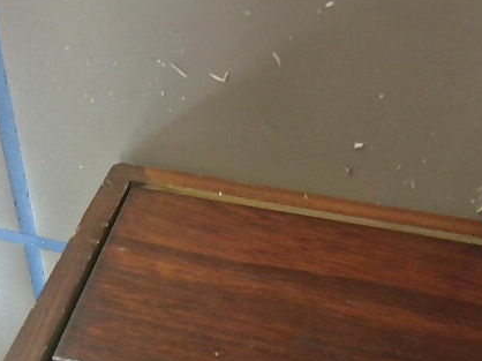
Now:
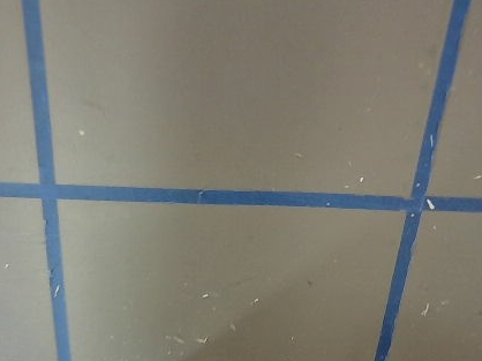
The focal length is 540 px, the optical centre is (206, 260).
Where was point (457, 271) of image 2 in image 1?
out of view
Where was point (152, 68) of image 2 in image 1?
out of view
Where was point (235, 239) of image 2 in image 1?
out of view
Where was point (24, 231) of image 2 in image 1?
out of view
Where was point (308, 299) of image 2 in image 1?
[430, 21]
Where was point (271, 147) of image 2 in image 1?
out of view
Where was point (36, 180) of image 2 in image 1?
out of view
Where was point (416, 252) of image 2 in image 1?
out of view
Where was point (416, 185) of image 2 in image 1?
out of view
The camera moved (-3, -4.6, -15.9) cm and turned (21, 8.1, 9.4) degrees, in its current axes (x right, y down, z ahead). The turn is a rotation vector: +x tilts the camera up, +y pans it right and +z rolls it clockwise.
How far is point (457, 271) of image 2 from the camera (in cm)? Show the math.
Same point in image 1: out of view, so can't triangulate
Depth by eye ≈ 37.2 cm
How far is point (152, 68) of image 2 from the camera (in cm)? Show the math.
Same point in image 1: out of view, so can't triangulate
Depth by eye ≈ 31.2 cm
